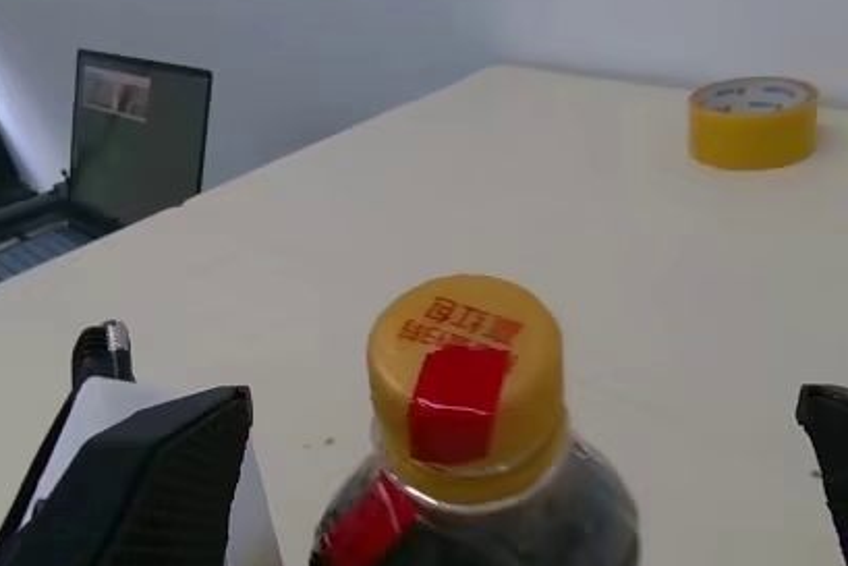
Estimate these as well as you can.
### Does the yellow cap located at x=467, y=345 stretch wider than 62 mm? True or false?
False.

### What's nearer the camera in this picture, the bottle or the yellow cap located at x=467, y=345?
The yellow cap.

